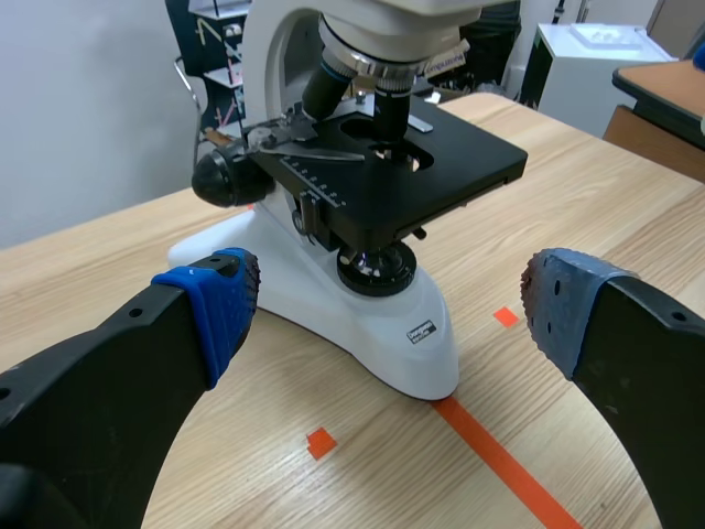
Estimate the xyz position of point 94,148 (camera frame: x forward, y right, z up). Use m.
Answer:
(1.229, -0.751, 0.355)

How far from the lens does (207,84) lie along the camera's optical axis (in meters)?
1.244

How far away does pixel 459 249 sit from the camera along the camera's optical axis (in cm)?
49.5

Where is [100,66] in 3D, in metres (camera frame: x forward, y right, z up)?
(1.153, -0.688, 0.554)

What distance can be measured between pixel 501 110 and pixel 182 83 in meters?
1.065

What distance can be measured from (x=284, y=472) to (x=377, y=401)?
90mm

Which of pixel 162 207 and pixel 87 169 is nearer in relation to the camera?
pixel 162 207

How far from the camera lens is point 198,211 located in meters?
0.536

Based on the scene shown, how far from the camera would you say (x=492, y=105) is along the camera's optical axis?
31.35 inches

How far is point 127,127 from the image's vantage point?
1.291 m

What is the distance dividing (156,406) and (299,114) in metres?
0.254

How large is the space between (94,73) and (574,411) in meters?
1.351

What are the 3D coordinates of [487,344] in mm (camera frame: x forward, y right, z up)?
(399, 121, -67)

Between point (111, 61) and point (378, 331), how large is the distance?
4.082 feet

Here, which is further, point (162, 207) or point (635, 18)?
point (635, 18)

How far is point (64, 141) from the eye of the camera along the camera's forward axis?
1.158 m

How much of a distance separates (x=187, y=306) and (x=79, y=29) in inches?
52.41

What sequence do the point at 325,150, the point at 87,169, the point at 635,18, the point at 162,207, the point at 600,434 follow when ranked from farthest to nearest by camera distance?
the point at 635,18 > the point at 87,169 > the point at 162,207 > the point at 600,434 > the point at 325,150

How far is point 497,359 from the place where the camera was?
0.386m

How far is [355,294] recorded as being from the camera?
1.145 feet

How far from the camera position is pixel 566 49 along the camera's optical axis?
192.8cm

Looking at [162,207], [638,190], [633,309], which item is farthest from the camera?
[638,190]

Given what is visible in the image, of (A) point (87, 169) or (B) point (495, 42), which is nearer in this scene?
(A) point (87, 169)
